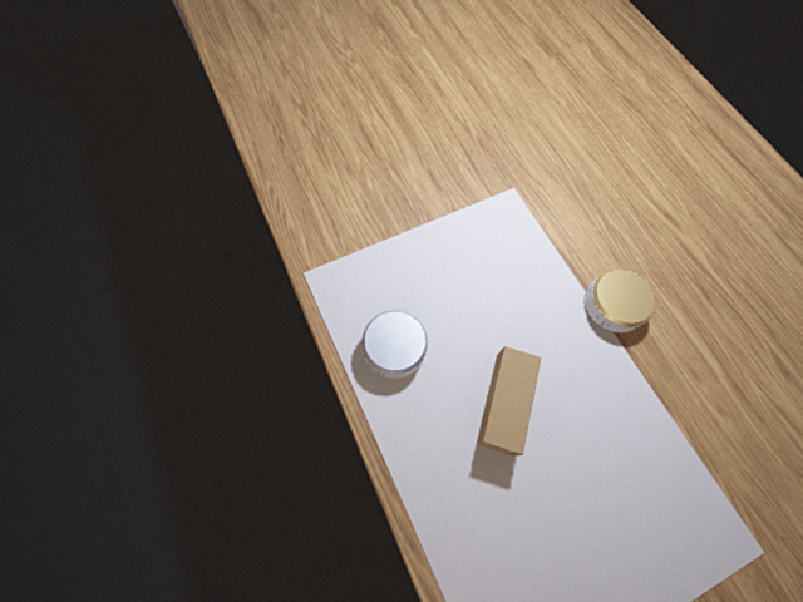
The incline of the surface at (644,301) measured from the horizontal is 0 degrees.
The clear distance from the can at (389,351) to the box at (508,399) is 92 millimeters.
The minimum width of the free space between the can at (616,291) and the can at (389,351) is 233 millimeters.
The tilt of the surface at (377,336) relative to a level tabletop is 0 degrees.
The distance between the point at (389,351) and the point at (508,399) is 156 millimeters.
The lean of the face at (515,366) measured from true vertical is 90 degrees.
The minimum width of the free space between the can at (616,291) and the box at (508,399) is 112 millimeters.
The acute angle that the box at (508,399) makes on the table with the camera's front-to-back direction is 14 degrees.
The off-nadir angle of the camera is 22 degrees.
